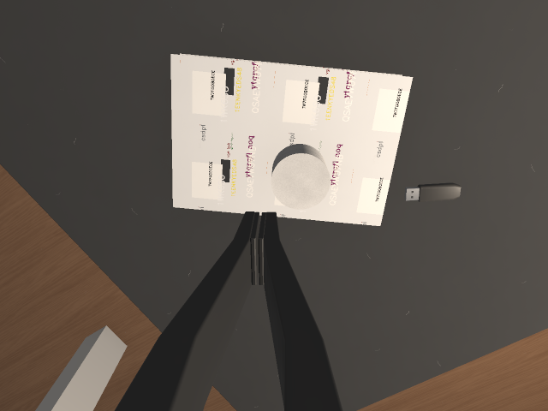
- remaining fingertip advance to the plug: 18.2 centimetres
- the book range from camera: 30.4 centimetres
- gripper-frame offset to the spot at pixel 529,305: 27.3 centimetres right, 17.7 centimetres down, 19.1 centimetres forward
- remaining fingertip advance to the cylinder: 13.0 centimetres
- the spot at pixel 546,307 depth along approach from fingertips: 19.1 centimetres
